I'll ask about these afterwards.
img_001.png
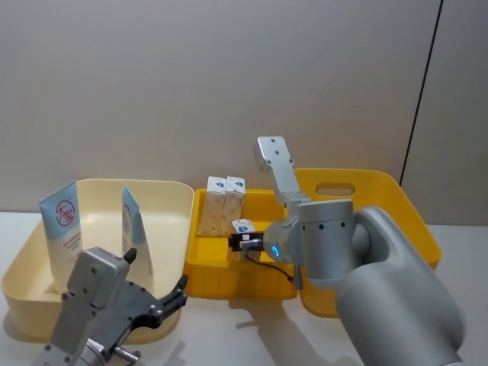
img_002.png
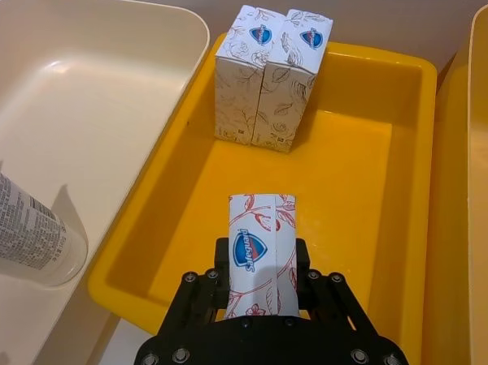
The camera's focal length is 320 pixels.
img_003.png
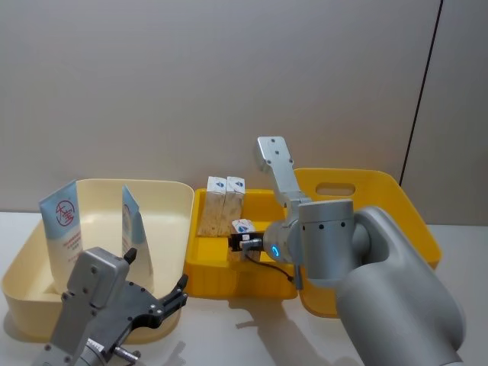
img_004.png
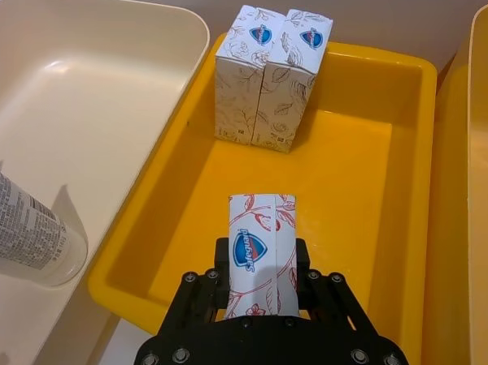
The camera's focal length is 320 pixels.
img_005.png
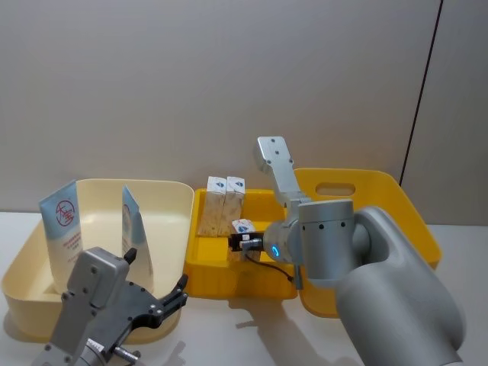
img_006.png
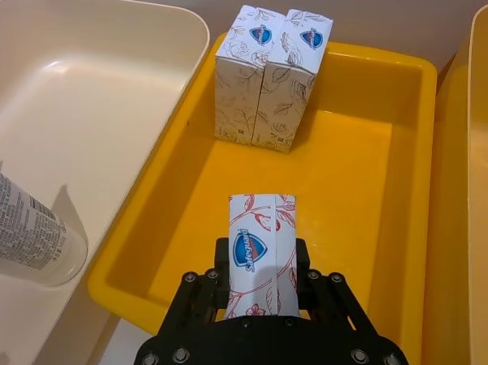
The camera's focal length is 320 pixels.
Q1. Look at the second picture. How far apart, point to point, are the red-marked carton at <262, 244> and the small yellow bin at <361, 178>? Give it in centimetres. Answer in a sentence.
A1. The distance of the red-marked carton at <262, 244> from the small yellow bin at <361, 178> is about 15.9 centimeters.

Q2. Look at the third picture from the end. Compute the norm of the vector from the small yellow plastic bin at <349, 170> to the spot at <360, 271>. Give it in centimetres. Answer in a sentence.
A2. A straight line from the small yellow plastic bin at <349, 170> to the spot at <360, 271> would be 9.1 centimeters long.

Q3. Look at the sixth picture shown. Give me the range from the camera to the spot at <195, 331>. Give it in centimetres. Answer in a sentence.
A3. As far as I can tell, the spot at <195, 331> is 11.3 centimeters from the camera.

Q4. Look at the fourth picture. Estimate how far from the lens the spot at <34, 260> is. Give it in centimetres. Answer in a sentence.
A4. The spot at <34, 260> appears at a camera distance of 20.9 centimeters.

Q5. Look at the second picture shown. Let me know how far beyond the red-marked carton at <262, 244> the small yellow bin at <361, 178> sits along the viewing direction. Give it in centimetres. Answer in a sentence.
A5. Along the viewing axis, the small yellow bin at <361, 178> lies beyond the red-marked carton at <262, 244> by 12.3 centimeters.

